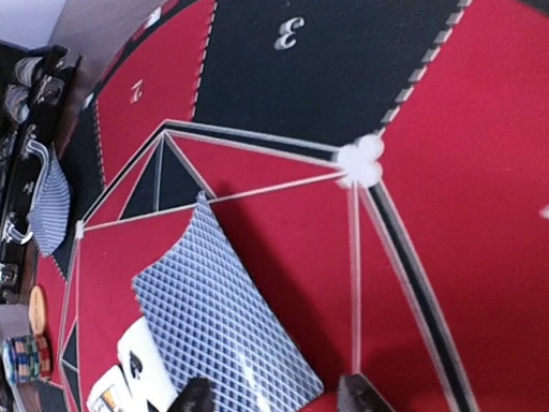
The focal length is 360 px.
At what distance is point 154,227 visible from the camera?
0.169m

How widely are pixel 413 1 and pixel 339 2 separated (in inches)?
1.18

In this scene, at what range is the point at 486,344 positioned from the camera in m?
0.076

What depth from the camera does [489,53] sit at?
0.084 metres

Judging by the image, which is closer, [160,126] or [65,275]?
[160,126]

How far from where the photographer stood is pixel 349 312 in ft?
0.334

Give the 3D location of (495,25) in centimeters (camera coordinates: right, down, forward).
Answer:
(6.4, -5.2, 8.3)

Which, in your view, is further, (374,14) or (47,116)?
(47,116)

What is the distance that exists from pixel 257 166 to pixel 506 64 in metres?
0.090

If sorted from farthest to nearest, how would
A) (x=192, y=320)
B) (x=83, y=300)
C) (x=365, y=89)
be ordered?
(x=83, y=300), (x=192, y=320), (x=365, y=89)

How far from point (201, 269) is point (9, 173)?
0.994 feet

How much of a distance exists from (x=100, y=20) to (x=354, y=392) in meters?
0.371

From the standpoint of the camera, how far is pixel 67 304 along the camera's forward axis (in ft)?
0.765

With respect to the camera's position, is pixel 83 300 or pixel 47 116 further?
pixel 47 116

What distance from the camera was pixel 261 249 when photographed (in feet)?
0.413

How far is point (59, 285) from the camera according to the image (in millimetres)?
248

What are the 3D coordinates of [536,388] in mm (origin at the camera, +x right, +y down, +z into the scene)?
(64, 45, 65)

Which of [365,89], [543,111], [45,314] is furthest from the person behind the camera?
[45,314]

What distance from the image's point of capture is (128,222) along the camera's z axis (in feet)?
0.613

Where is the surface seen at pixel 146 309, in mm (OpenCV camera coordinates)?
(-55, 45, 146)

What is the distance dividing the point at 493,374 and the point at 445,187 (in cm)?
5.1

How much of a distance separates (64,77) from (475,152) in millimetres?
365

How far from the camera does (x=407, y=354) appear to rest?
8.9cm
